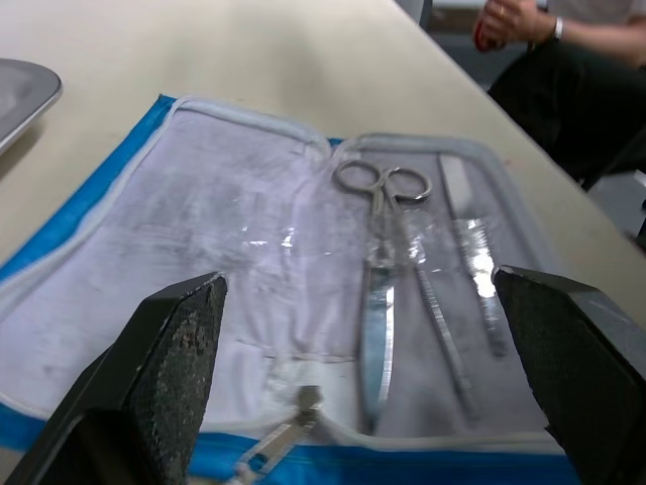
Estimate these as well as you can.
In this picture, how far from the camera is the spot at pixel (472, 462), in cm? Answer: 9.5cm
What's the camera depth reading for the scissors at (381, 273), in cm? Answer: 14.0cm
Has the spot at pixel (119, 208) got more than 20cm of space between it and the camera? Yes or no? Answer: no
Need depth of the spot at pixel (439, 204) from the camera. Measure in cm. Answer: 17.0cm
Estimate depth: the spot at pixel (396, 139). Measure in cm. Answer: 20.8cm
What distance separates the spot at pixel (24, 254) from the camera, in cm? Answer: 13.5cm
